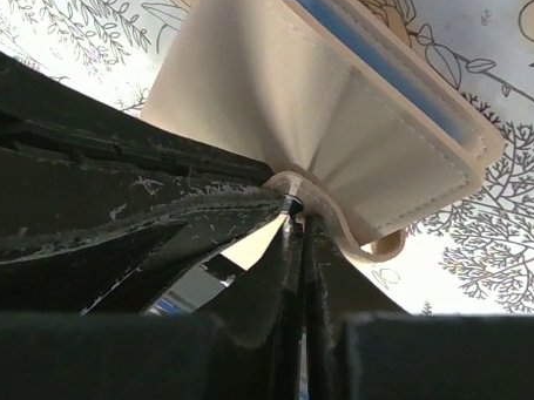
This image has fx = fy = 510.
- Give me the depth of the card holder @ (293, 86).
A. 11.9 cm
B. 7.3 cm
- A
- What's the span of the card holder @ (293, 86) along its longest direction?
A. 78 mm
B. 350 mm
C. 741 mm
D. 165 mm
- A
